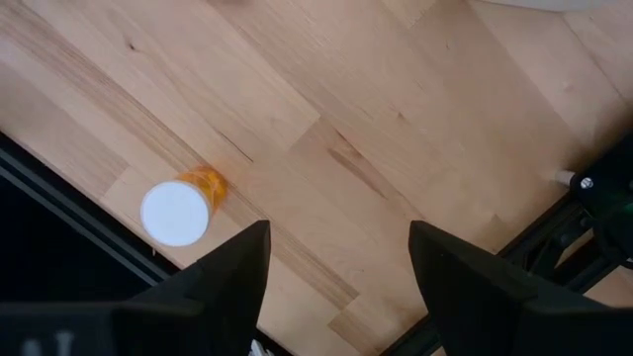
How wide must the gripper open to fit around the white cap @ (174, 207)? (Unit: mm) Reply in plain English.
Best guess: 45 millimetres.

